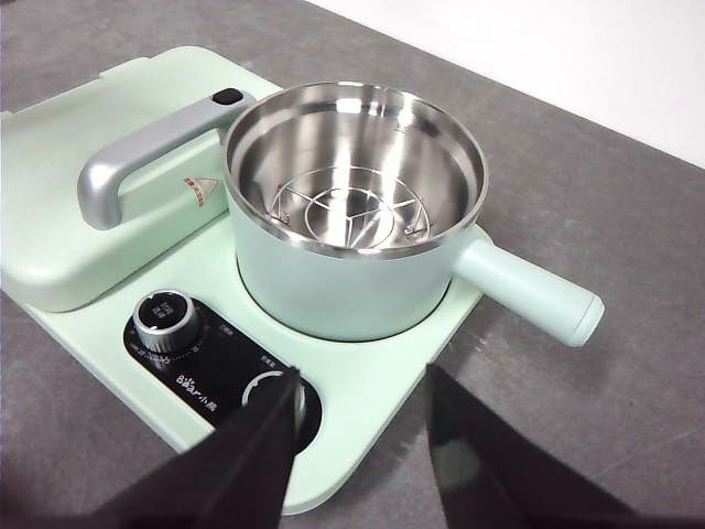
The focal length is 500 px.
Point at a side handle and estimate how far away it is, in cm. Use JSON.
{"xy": [123, 157], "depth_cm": 28.9}
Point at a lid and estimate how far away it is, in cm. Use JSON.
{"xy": [60, 261], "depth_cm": 28.6}
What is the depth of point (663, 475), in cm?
33.2
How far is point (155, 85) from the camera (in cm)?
40.8
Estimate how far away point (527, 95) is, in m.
0.649
